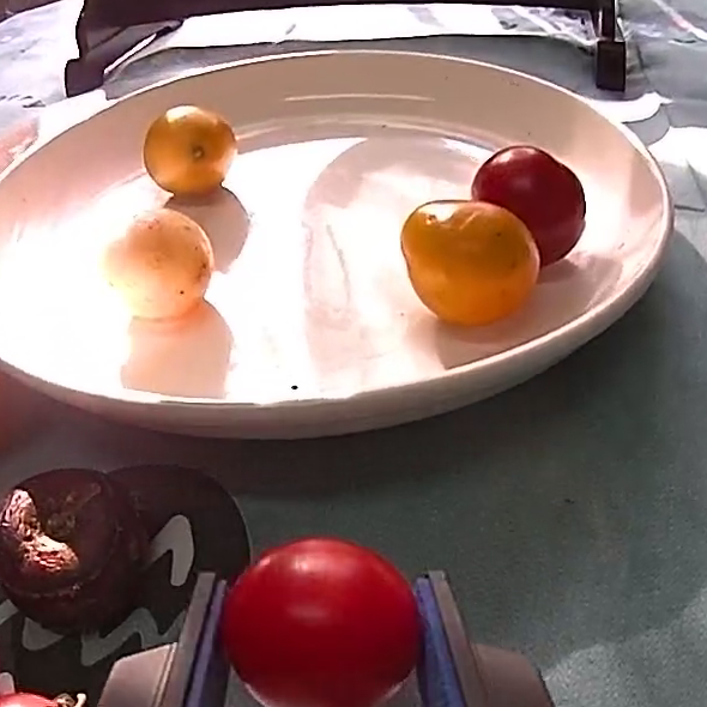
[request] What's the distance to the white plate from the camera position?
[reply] The white plate sits 22.5 cm from the camera.
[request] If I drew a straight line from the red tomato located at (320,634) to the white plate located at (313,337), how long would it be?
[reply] The estimated distance from the white plate located at (313,337) to the red tomato located at (320,634) is 13.3 cm.
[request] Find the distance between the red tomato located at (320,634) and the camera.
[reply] From the viewpoint of this photo, the red tomato located at (320,634) is 10.4 cm away.
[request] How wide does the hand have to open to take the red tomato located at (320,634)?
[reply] Measured across, the red tomato located at (320,634) comes to 2.9 cm.
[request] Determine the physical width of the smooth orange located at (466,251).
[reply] The true width of the smooth orange located at (466,251) is 3.8 cm.
